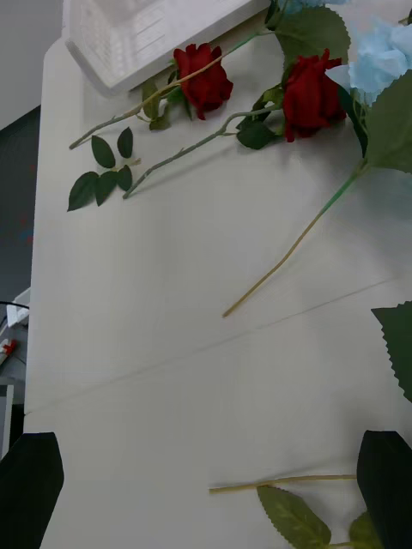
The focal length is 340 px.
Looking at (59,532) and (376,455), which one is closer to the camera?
(376,455)

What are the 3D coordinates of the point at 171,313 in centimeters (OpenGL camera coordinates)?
(-3.3, -4.2, -37.1)

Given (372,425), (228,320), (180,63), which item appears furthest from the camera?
(180,63)

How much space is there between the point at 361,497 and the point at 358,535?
2.3 cm

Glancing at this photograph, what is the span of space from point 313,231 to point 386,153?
9.5cm

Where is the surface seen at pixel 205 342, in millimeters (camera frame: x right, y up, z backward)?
(4, -67, -340)

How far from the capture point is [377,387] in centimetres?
26.2

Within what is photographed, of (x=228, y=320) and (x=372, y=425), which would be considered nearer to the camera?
(x=372, y=425)

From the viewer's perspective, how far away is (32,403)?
403 millimetres

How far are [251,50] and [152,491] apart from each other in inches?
22.81

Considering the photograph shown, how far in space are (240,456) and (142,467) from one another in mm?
99

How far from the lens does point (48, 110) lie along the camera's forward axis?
705mm

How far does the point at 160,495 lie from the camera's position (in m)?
0.30

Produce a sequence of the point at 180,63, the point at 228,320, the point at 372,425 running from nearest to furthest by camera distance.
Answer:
the point at 372,425 < the point at 228,320 < the point at 180,63

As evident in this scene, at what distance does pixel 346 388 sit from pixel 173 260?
0.23 meters

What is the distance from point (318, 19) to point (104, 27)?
46.8 centimetres

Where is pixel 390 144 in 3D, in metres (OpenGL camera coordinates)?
(0.149, 0.104, -0.264)

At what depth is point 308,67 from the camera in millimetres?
335

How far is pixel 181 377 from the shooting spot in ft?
1.10

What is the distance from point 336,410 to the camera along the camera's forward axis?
26.8cm

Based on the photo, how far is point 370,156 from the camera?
0.28 metres

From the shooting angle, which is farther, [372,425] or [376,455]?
[372,425]

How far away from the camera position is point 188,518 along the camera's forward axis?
28.1cm
